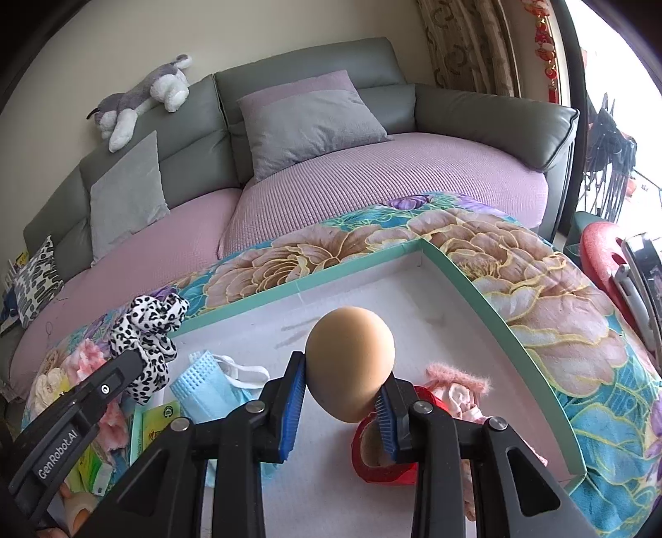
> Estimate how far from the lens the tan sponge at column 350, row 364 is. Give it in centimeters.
approximately 9.2 cm
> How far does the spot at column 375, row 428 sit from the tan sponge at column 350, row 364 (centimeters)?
approximately 6.2 cm
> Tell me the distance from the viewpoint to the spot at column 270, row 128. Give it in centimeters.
approximately 60.2 cm
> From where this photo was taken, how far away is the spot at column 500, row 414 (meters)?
approximately 0.122 m
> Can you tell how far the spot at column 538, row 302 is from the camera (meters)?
approximately 0.158 m
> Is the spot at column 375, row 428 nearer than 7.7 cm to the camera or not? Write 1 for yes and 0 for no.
0
